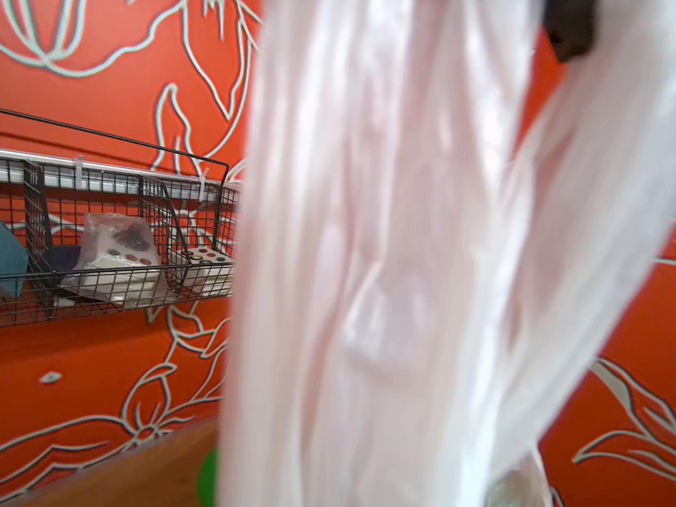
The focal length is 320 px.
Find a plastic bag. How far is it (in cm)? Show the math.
Location: (116, 242)
Edges: (105, 301), (125, 215)
Size in pixels = sqrt((125 - 105)**2 + (301 - 215)**2) = 88 px
True size ~ 9.6 cm
Distance from the camera = focal length * true size / size in pixels = 320 * 9.6 / 88 = 34.9 cm
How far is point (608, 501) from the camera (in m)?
0.515
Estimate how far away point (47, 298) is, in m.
0.313
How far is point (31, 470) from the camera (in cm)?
41.9
